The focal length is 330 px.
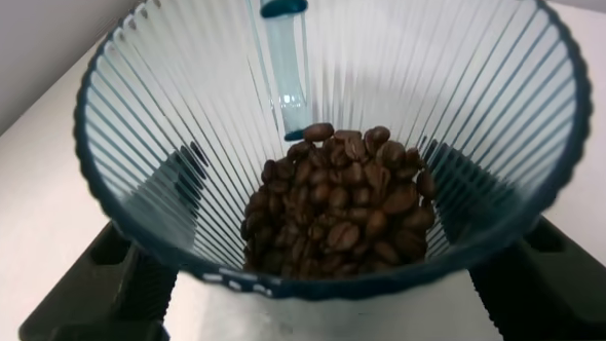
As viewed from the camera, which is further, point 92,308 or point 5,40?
point 5,40

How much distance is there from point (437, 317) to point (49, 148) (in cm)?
24.0

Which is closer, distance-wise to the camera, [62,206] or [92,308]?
[92,308]

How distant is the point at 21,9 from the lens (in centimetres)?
21.0

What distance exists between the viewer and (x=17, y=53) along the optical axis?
213mm

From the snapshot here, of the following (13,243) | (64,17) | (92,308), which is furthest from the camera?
(64,17)

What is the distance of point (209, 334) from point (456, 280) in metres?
0.109

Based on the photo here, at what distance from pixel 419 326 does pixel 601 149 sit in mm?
136

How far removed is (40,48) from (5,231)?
0.135m

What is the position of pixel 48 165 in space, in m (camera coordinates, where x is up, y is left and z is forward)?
(0.003, 0.157, 0.196)

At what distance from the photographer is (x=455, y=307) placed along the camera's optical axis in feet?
0.461

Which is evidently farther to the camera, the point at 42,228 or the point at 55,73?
the point at 55,73

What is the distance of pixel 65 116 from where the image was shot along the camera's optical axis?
0.719ft

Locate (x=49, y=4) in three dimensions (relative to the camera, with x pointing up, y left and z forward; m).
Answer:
(0.120, 0.182, 0.227)

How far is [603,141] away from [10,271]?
315 mm

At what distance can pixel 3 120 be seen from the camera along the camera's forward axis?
0.212 m

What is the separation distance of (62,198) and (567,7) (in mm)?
361

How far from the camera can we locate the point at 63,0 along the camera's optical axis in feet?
0.771

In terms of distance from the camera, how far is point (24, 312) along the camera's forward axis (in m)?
0.149

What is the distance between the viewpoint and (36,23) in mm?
221

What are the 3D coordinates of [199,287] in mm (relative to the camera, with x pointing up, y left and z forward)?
(-54, 48, 152)

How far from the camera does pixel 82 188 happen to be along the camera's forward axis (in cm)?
18.6

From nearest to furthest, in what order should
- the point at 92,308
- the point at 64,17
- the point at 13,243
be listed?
the point at 92,308 < the point at 13,243 < the point at 64,17
